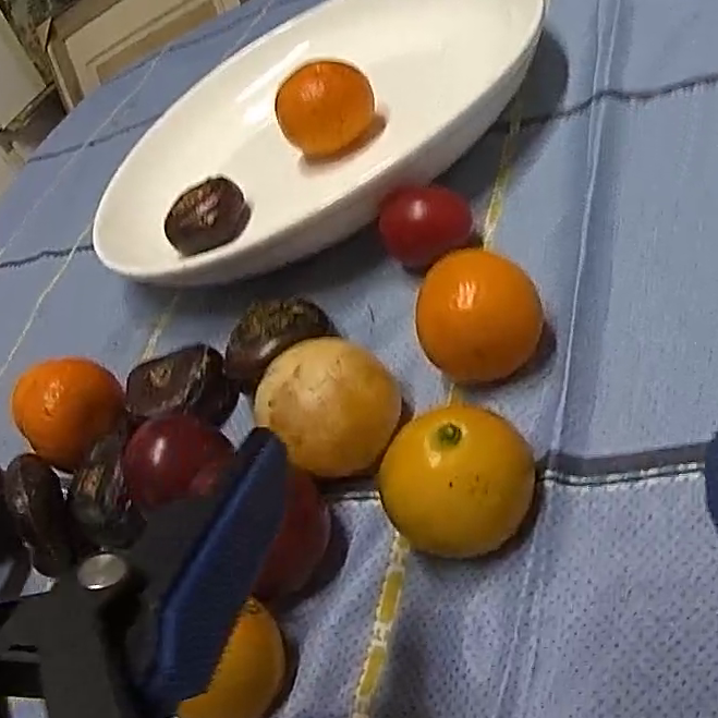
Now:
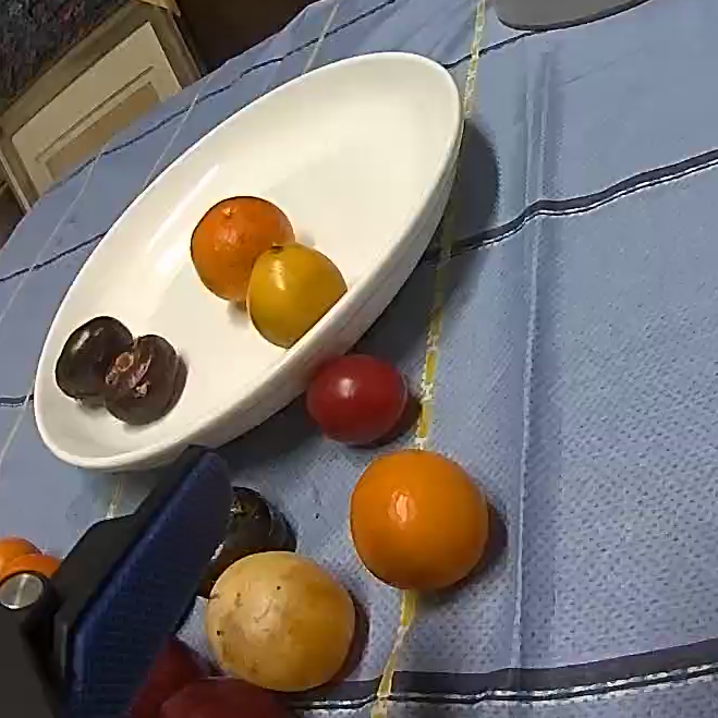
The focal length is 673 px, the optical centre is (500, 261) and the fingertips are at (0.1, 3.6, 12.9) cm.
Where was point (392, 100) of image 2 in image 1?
out of view
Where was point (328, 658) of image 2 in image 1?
[371, 437]
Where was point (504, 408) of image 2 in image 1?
[561, 245]
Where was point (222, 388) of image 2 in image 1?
[292, 212]
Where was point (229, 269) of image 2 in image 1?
[311, 117]
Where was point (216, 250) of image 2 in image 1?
[301, 99]
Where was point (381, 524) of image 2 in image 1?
[446, 307]
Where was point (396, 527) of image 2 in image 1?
[459, 310]
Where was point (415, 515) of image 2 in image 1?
[480, 300]
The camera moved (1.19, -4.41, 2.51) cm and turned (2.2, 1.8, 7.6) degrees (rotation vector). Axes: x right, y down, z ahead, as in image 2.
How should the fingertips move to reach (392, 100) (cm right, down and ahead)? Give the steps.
In image 1: out of view, so can't triangulate
Depth by eye ≈ 33.4 cm
Right of the camera ≈ -5.5 cm
Down from the camera ≈ -8.2 cm
From the fingertips = (right, down, depth) − fingertips = (-5.5, -8.2, 33.4) − (0.1, 3.6, 12.9) = (-5.6, -11.8, 20.5) cm
Would closing now pinch that exact spot? no
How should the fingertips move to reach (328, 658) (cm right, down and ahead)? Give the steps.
In image 1: (371, 437)
Lens distortion: too large to triangulate
Depth by eye ≈ 15.0 cm
Right of the camera ≈ -4.5 cm
Down from the camera ≈ 10.4 cm
From the fingertips = (right, down, depth) − fingertips = (-4.5, 10.4, 15.0) − (0.1, 3.6, 12.9) = (-4.6, 6.8, 2.1) cm
Would closing now pinch that exact spot? no
